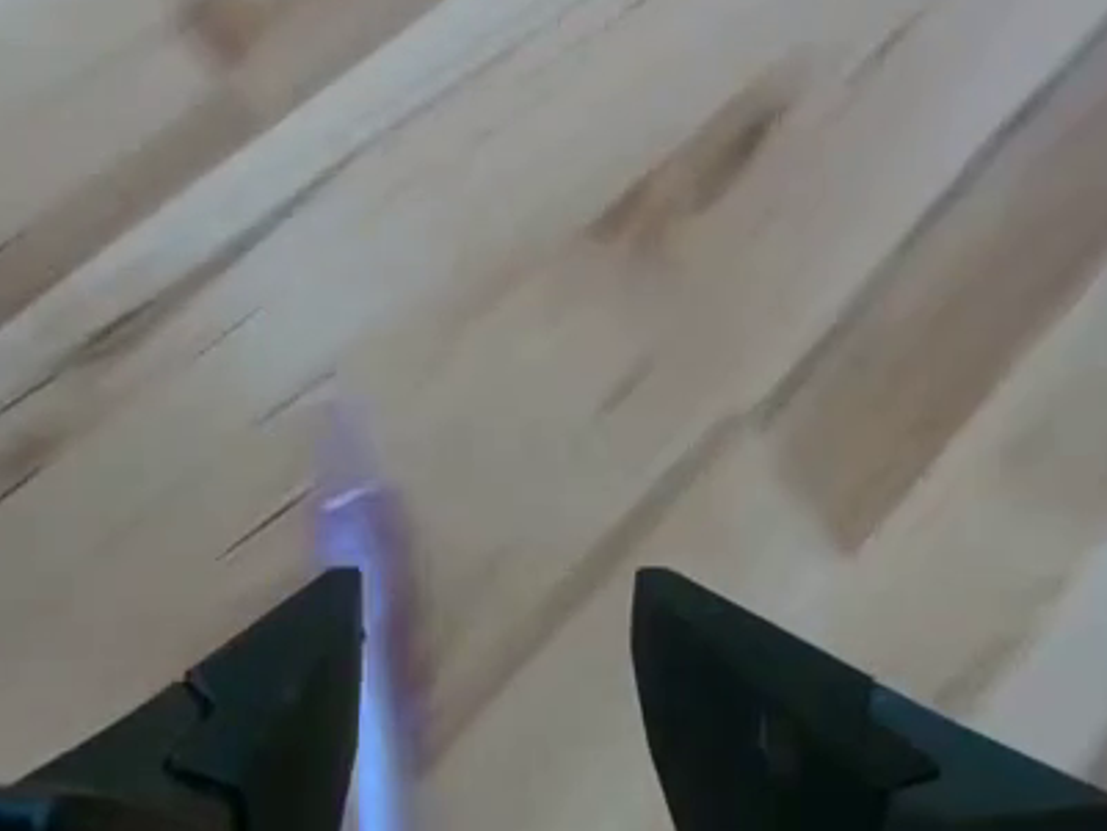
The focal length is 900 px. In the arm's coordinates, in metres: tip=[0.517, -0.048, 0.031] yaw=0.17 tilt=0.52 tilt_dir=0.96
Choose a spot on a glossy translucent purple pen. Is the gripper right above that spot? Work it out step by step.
Glossy translucent purple pen: pixel (360, 542)
Going straight down, the gripper lands at: (404, 579)
Gap right in the image ~ -0.008 m
Gap up in the image ~ 0.006 m
Image right, in the arm's axes = (cos(yaw), sin(yaw)) = (cos(0.17), sin(0.17)) = (0.986, 0.169)
Image up, in the arm's axes = (-sin(yaw), cos(yaw)) = (-0.169, 0.986)
Move = gap right * image right + gap up * image up = -0.008 * (0.986, 0.169) + 0.006 * (-0.169, 0.986) = (-0.009, 0.005) m
New position = tip + move = (0.517, -0.048) + (-0.009, 0.005) = (0.508, -0.043) m
Distance to move = sqrt((-0.009)**2 + 0.005**2) = 0.010 m
Lined up (within 0.02 m)? 0.010 < 0.02, so yes
